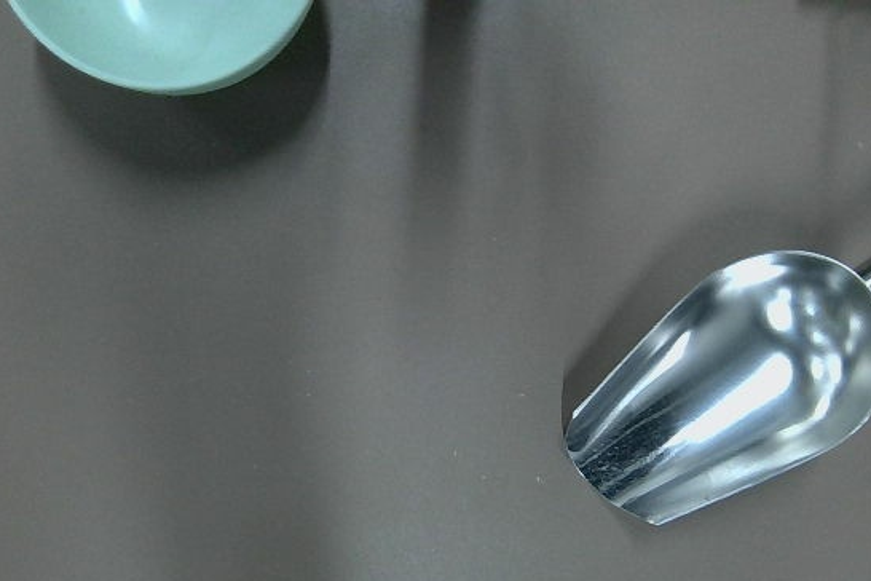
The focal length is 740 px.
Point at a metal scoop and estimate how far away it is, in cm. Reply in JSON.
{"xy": [768, 363], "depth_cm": 34.5}
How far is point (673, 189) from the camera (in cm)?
36.0
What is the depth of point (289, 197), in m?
0.355
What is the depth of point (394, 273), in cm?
36.0
